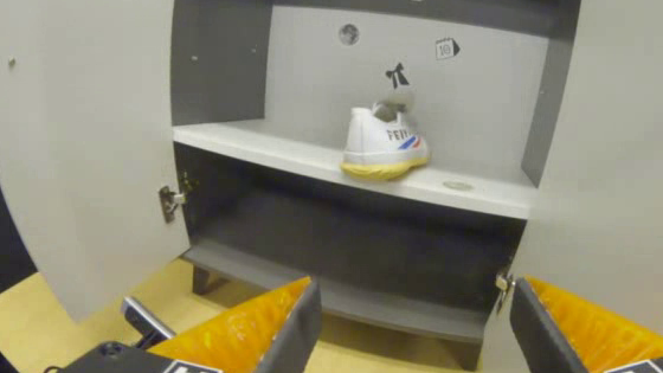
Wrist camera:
The point at column 172, row 75 — depth?
A: 25 cm
B: 88 cm
C: 47 cm
D: 166 cm
Answer:
C
I'd like the distance from the camera to the point at column 169, row 97.
A: 48 cm
B: 91 cm
Answer:
A
Quick one: depth of the point at column 429, row 346?
A: 13 cm
B: 6 cm
C: 55 cm
D: 27 cm
Answer:
C
Can you tell me which is farther away, the point at column 378, row 195 or the point at column 129, row 192?
A: the point at column 378, row 195
B: the point at column 129, row 192
Answer:
A
Camera-to-point at column 265, row 124 range?
A: 132 cm
B: 492 cm
C: 68 cm
D: 255 cm
Answer:
C
Are the camera and the point at column 403, row 210 more than 200 cm apart?
A: Yes
B: No
Answer:
B
